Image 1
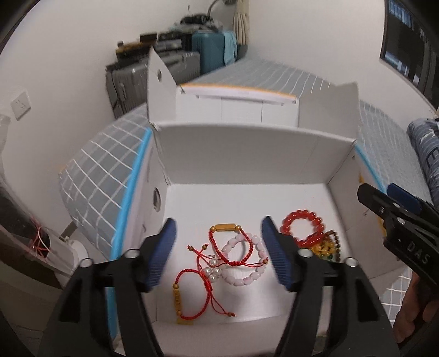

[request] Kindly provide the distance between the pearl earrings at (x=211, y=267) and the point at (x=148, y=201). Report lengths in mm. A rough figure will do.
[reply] Around 120 mm
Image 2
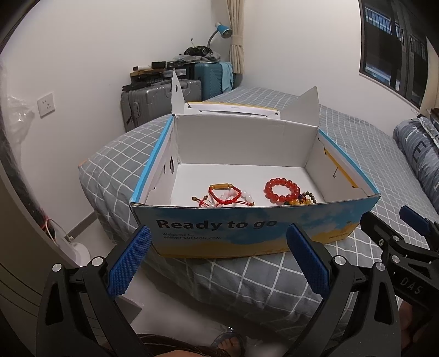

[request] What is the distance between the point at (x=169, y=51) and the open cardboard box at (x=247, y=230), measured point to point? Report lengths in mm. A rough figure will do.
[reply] Around 1210 mm
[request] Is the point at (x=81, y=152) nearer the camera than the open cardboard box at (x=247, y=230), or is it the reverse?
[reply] The open cardboard box at (x=247, y=230)
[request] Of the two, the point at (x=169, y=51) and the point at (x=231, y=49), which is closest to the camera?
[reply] The point at (x=169, y=51)
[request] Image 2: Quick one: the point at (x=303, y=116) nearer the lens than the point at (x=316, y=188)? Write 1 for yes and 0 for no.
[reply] 0
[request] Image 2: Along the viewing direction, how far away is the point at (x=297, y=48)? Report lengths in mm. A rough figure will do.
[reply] Around 898 mm
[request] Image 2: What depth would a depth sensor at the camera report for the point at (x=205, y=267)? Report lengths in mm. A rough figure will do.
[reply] Around 234 mm
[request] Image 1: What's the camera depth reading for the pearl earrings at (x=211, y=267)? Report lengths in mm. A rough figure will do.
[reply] Around 205 mm
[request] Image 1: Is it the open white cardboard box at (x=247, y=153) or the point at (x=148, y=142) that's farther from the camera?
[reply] The open white cardboard box at (x=247, y=153)
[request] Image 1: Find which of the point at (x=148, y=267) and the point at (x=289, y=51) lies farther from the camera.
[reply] The point at (x=289, y=51)
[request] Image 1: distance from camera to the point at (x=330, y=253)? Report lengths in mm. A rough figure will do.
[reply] Around 203 mm
